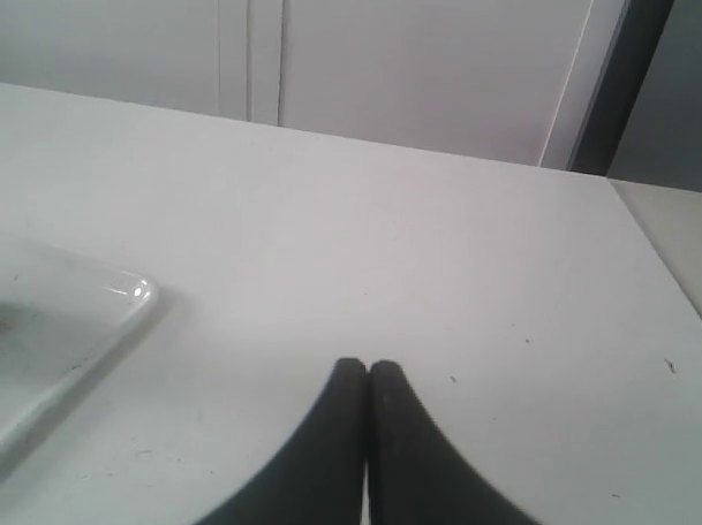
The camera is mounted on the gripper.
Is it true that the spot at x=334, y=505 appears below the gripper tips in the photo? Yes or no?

yes

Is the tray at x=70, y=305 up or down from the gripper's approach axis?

down

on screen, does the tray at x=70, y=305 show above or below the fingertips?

above

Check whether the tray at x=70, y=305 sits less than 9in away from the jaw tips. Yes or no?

no

